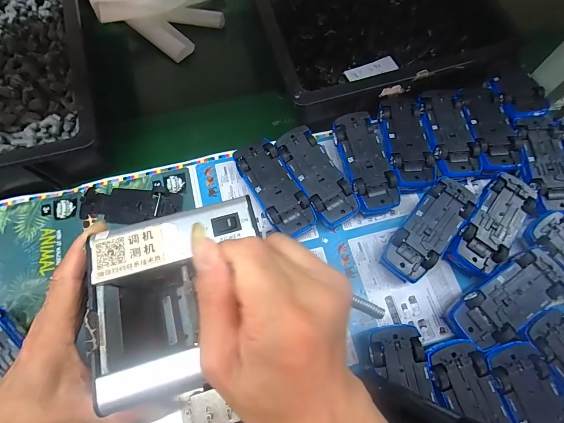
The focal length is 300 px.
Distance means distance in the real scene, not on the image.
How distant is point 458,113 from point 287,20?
278 mm

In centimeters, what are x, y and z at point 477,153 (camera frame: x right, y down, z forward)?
(24.0, -7.1, 37.3)

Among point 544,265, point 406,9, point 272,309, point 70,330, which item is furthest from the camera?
point 406,9

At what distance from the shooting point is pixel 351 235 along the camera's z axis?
38.3cm

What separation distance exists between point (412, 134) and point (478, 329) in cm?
23.5

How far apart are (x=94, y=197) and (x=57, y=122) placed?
0.10m

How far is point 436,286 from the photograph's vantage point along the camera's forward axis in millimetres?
358

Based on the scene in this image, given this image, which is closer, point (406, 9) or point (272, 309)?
point (272, 309)

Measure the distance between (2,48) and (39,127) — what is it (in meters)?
0.15

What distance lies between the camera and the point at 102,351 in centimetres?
20.3

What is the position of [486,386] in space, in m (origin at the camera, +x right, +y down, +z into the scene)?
(0.191, 0.163, 0.283)

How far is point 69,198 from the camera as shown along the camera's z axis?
39.7 cm

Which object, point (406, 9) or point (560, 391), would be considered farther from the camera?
point (406, 9)

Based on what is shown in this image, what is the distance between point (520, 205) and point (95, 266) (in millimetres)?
436

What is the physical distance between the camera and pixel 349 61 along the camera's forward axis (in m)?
0.43

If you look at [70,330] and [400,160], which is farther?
[400,160]

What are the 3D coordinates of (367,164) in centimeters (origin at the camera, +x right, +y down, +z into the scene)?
(10.5, -5.8, 37.2)

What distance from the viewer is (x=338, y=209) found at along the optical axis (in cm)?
35.7

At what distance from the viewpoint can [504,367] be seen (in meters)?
0.29

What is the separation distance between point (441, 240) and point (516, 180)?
5.04 inches

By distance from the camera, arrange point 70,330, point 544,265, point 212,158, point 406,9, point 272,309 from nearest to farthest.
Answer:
point 272,309 → point 70,330 → point 544,265 → point 212,158 → point 406,9

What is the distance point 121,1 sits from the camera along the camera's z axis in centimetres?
47.9

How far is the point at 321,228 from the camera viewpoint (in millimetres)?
385
